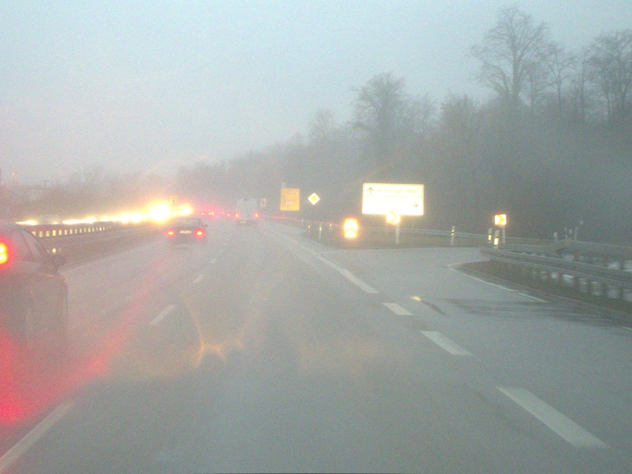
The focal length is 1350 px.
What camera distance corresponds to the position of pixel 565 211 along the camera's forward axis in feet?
234

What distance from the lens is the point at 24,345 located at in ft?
41.3

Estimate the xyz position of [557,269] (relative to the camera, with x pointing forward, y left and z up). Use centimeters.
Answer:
(7137, -1269, -170)

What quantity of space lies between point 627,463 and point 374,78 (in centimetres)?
5881

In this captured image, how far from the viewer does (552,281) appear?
7148 cm

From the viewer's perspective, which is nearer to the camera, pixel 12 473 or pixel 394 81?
pixel 12 473

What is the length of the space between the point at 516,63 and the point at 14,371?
2199 inches

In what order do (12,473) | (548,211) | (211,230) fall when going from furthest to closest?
1. (548,211)
2. (211,230)
3. (12,473)

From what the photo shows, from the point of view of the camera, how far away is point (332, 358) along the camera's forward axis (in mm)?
66932

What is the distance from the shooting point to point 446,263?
6686 centimetres

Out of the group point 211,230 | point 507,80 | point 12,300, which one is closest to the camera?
point 12,300

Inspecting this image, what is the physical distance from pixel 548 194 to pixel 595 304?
46.8 metres

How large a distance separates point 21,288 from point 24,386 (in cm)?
91

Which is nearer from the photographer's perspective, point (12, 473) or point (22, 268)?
point (12, 473)

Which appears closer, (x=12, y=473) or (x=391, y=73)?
(x=12, y=473)

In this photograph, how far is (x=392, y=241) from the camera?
208 ft

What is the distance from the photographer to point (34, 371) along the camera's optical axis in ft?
40.9

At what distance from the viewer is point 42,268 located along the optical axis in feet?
41.6

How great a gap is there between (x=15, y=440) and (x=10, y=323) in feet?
12.6

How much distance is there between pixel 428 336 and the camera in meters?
66.7

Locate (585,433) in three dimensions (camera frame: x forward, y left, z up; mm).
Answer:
(9692, -1926, -1391)

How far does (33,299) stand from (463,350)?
5503 centimetres

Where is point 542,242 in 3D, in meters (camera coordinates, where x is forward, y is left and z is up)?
(71.49, -11.95, -0.29)
